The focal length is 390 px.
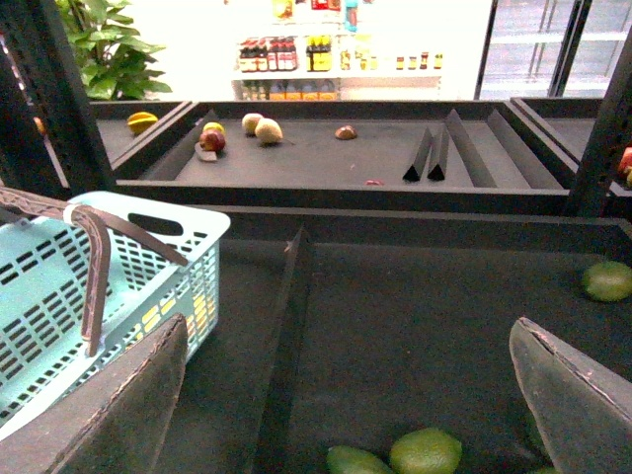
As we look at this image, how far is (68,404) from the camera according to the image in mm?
67

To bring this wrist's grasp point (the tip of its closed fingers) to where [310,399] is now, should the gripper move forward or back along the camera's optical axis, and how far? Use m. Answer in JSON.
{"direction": "forward", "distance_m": 0.439}

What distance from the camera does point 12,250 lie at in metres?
0.527

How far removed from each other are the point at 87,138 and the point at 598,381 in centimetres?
96.1

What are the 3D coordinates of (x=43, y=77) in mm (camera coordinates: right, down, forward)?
(-528, -319, 755)

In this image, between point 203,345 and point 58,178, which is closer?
point 203,345

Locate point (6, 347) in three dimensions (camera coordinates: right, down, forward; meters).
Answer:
(-0.424, 0.144, 0.533)

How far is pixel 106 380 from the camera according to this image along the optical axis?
73 mm

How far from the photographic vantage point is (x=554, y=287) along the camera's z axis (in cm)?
71.1

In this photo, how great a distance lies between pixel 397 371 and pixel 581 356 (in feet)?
1.718

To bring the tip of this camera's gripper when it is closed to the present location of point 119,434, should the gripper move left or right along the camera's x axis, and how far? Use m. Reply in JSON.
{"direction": "left", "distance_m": 0.044}

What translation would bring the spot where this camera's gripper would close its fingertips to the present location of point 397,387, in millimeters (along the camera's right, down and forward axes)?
(106, 183, 452)

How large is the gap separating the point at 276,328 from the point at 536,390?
501 millimetres

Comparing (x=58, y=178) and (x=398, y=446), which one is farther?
(x=58, y=178)

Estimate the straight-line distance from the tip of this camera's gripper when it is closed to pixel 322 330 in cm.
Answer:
56.0

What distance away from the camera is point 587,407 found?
0.247ft

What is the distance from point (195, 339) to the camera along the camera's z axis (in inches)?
23.04

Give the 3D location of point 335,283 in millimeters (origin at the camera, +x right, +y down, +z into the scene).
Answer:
(36, 80, 745)

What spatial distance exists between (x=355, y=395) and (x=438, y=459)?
0.151m

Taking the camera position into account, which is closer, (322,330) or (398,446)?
(398,446)

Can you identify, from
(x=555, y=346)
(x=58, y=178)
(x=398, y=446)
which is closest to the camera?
(x=555, y=346)

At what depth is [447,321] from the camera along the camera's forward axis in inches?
25.78

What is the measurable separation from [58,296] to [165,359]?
0.625 metres

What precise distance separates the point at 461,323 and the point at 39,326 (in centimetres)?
65.8

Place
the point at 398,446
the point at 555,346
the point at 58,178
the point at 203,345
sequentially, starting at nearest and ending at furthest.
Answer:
1. the point at 555,346
2. the point at 398,446
3. the point at 203,345
4. the point at 58,178

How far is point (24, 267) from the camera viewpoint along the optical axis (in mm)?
547

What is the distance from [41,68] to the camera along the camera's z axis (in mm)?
748
